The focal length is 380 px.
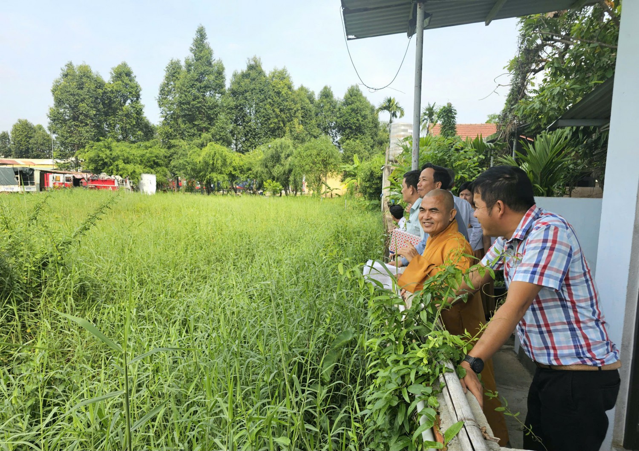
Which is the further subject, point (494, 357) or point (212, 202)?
point (212, 202)

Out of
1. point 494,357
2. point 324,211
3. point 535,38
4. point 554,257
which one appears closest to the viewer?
point 554,257

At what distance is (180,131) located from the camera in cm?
3519

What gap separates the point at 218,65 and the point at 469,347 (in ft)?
131

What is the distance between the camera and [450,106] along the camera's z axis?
2530 centimetres

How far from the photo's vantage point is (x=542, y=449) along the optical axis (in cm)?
175

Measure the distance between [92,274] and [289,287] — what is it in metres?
2.35

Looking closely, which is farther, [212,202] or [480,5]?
[212,202]

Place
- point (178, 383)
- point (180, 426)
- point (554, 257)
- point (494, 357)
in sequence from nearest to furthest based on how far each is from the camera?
point (554, 257) < point (180, 426) < point (178, 383) < point (494, 357)

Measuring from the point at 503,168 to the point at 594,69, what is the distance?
5754 mm

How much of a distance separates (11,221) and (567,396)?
19.3 ft

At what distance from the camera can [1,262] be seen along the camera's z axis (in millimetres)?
3752

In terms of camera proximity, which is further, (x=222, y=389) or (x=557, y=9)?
(x=557, y=9)

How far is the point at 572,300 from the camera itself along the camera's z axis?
1524mm

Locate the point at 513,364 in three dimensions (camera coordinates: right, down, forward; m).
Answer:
(1.94, 1.38, 3.74)

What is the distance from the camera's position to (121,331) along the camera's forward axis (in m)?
2.95

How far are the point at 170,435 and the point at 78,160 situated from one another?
37.8 metres

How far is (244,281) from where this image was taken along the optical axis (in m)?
3.91

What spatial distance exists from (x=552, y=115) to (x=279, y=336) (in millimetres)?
7117

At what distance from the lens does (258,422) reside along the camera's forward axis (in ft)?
6.16

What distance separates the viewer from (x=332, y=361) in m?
2.17

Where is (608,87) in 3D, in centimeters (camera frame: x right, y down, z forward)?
(309, -148, 401)

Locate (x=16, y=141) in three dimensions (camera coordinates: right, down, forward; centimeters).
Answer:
(-4508, -1245, 5584)
